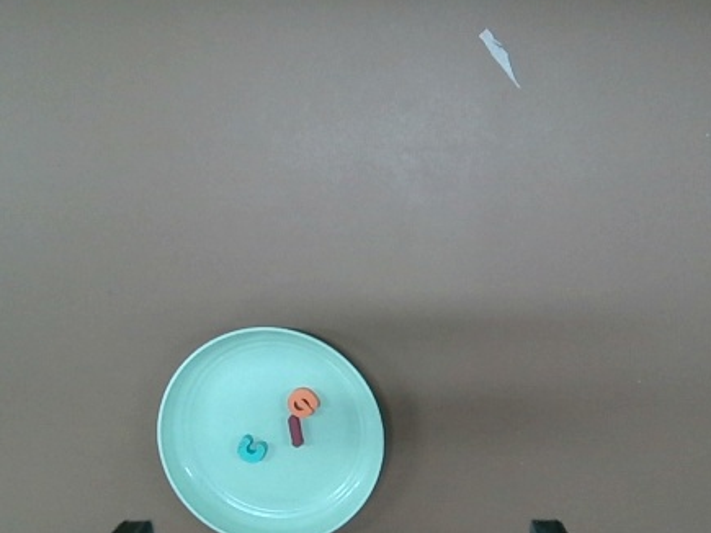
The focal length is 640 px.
**Does the gap between the lens and the point at x=25, y=277 exceed 9.7 inches?
A: Yes
B: No**
A

**Does the gap between the lens and the point at x=590, y=478 exceed 39 inches?
A: Yes
B: No**
B

**Does the gap between the lens and the point at x=23, y=319 exceed 40 inches?
A: Yes
B: No**
B

**Does the gap between the lens and the point at x=484, y=49 exceed 13 inches?
A: Yes
B: No**
A

**Does the gap between the lens and the point at x=18, y=167 exceed 10 inches?
A: Yes
B: No**
A

